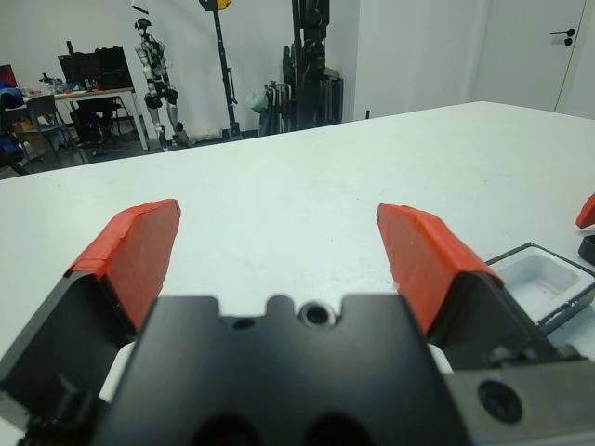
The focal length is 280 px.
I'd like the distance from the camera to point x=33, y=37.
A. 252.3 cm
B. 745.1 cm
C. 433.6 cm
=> A
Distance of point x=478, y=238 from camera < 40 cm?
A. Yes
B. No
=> A
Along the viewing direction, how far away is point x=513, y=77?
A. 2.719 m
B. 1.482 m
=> B
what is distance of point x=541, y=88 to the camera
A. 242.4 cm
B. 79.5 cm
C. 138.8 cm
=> C
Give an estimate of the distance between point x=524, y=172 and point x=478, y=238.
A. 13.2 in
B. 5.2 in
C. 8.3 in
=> C
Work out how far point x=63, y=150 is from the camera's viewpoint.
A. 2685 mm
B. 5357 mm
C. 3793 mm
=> A
